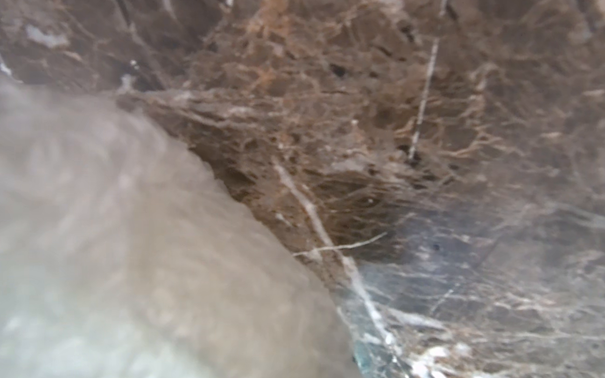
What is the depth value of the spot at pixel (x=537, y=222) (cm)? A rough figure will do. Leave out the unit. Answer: 9
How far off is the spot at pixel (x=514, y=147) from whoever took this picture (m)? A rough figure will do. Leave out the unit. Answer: 0.09
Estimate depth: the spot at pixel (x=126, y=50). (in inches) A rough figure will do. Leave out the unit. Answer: 4
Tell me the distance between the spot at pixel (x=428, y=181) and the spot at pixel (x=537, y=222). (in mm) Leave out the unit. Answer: 35
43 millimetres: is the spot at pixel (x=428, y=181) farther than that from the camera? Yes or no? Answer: yes
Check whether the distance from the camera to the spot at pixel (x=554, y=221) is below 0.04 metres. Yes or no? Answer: no
